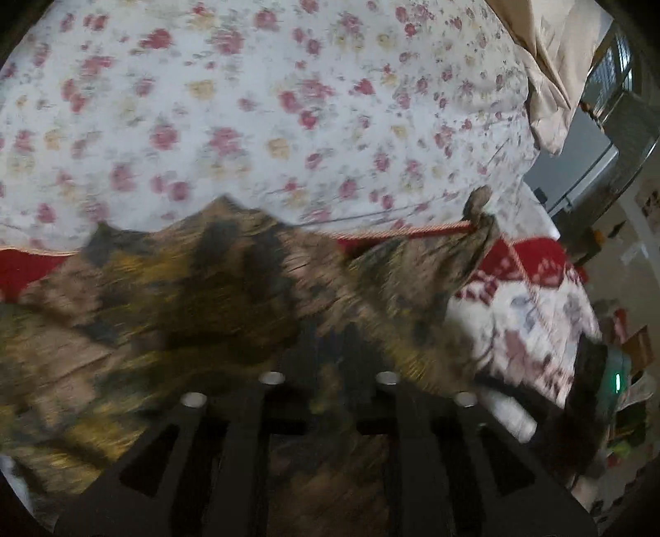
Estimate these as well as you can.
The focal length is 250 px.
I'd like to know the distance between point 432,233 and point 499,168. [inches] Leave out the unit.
10.5
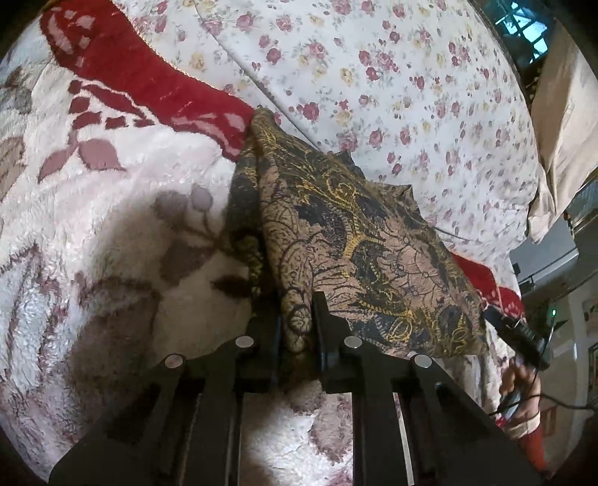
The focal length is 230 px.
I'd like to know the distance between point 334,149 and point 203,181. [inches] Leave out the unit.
9.1
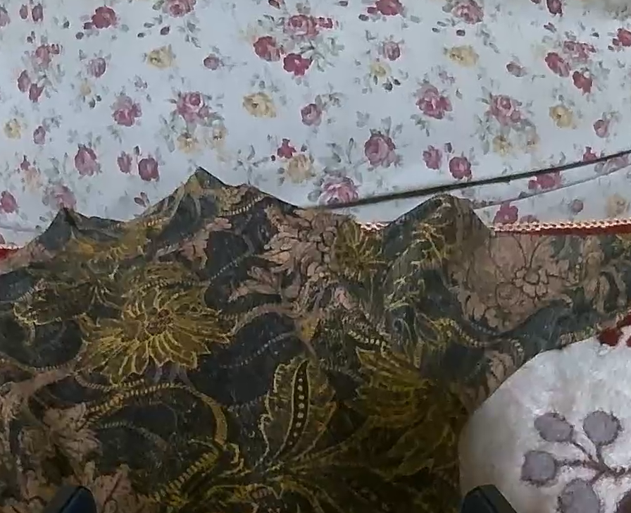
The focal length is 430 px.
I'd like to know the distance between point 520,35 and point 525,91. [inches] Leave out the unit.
2.6
